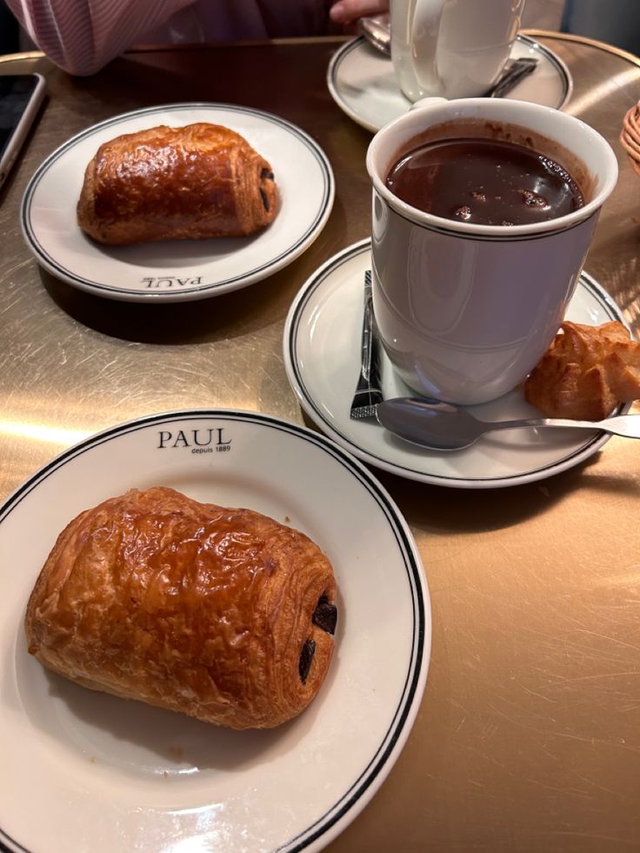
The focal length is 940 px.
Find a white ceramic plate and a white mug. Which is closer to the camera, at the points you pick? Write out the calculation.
White ceramic plate: at (367, 440), depth ≈ 39.9 cm
White mug: at (476, 268), depth ≈ 34.8 cm
Comparison: 34.8 < 39.9
Closer: white mug
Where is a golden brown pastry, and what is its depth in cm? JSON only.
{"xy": [187, 609], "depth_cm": 33.7}
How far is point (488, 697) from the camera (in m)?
0.363
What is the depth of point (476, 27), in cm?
54.2
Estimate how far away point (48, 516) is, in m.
0.384
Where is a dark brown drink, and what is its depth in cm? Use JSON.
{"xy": [483, 182], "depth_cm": 38.7}
